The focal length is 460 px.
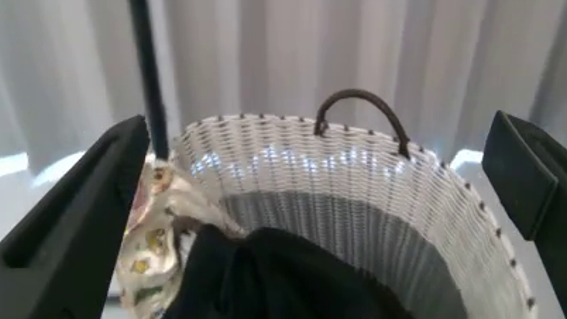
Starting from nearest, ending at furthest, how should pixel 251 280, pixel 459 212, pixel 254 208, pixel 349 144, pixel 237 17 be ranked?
pixel 251 280 → pixel 459 212 → pixel 349 144 → pixel 254 208 → pixel 237 17

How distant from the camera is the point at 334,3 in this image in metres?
1.123

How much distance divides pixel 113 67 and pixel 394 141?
838 mm

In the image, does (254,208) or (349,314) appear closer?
(349,314)

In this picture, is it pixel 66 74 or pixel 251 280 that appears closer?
pixel 251 280

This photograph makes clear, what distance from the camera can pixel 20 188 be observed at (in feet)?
4.049

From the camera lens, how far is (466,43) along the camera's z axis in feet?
3.908

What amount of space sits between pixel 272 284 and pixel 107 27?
0.973m

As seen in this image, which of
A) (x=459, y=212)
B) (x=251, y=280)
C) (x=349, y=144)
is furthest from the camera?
(x=349, y=144)

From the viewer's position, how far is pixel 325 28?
115.3cm

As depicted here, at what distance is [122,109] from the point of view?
124.5 centimetres

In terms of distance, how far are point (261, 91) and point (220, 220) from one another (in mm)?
785

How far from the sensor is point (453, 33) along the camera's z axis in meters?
1.177

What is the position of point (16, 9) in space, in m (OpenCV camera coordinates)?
(-0.655, -0.368, 1.093)

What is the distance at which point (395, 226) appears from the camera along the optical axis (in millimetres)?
726

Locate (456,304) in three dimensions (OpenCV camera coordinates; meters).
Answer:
(0.232, 0.193, 0.616)

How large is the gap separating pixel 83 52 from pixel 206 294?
0.958 metres

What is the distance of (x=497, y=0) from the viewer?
114.3cm

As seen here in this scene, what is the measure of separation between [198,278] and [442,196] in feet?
1.181

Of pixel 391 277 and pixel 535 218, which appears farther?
pixel 391 277

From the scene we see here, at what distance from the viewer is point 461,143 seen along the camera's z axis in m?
1.370

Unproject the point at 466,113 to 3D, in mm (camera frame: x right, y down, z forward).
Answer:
(530, -134, 1312)

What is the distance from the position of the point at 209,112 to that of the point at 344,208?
620 mm
